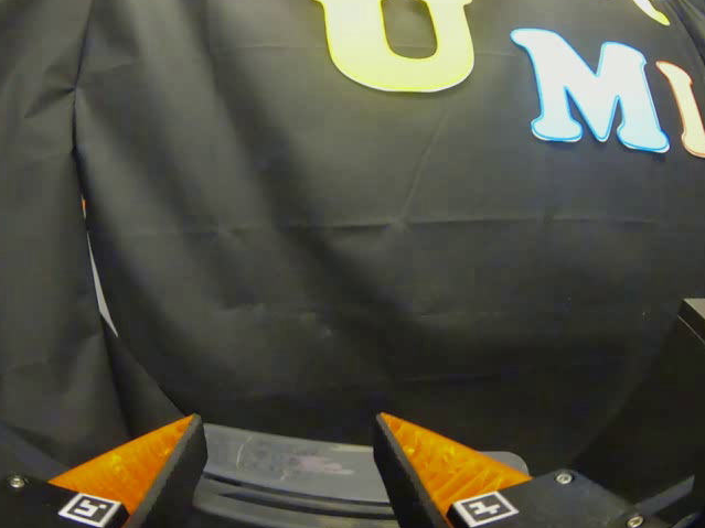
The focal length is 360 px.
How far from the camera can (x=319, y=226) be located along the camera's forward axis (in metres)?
0.64

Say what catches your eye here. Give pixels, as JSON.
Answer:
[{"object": "top-loading washing machine", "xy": [289, 506]}]

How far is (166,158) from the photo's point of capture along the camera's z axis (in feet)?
1.78

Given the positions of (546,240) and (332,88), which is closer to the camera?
(332,88)

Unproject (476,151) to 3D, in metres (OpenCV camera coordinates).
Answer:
(0.237, -0.239, 0.621)

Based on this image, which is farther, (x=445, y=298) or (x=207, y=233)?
(x=445, y=298)

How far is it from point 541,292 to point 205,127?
2.447ft

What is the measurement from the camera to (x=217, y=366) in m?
0.67

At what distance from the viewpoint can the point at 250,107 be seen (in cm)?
56.0

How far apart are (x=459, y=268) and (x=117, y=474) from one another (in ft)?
2.18

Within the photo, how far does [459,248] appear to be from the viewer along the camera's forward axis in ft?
2.19

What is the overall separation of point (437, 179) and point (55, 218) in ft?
2.23

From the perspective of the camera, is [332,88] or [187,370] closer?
[332,88]

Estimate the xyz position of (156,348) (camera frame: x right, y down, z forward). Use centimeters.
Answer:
(-39.9, 20.2, 64.6)

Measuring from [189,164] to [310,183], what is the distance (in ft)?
0.71

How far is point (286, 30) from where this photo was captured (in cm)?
53.1

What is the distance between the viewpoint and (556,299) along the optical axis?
0.69 m

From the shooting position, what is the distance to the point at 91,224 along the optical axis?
0.53 meters
